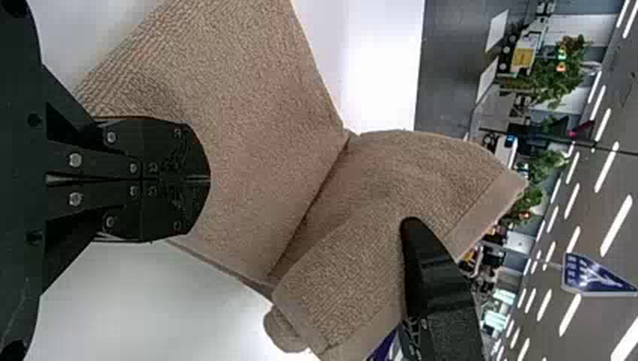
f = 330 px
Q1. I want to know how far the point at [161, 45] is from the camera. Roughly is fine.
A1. It's 16 cm away.

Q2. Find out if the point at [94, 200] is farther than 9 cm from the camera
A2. yep

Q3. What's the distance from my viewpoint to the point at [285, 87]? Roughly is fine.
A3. Maybe 23 cm.

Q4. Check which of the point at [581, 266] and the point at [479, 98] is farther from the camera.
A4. I think the point at [479, 98].

